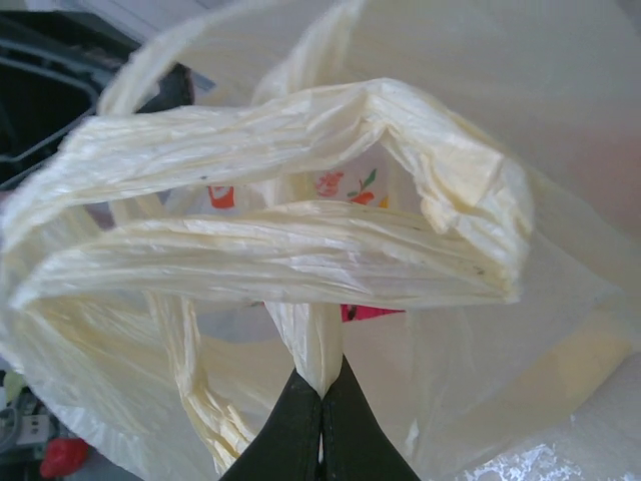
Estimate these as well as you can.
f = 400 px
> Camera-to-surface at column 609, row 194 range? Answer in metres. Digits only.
0.253
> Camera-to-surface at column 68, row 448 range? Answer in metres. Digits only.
0.694
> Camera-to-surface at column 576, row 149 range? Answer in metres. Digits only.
0.269
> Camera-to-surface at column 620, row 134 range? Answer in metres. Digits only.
0.260
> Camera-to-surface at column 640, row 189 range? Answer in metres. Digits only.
0.248
